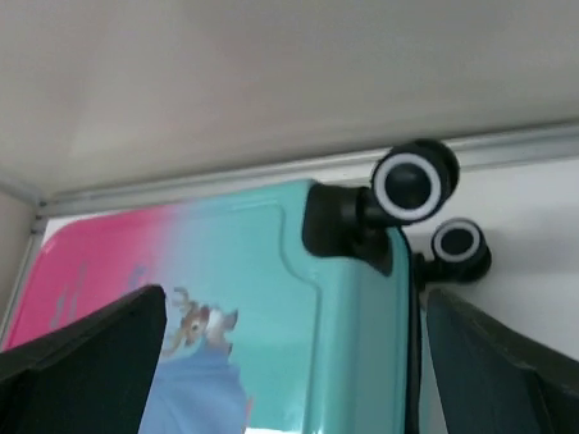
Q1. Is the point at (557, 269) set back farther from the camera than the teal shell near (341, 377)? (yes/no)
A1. yes

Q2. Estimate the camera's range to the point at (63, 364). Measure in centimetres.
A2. 9.1

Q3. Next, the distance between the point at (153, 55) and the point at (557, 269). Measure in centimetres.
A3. 47.7

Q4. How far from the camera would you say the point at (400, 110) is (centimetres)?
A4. 58.4

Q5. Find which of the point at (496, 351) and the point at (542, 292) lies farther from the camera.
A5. point at (542, 292)

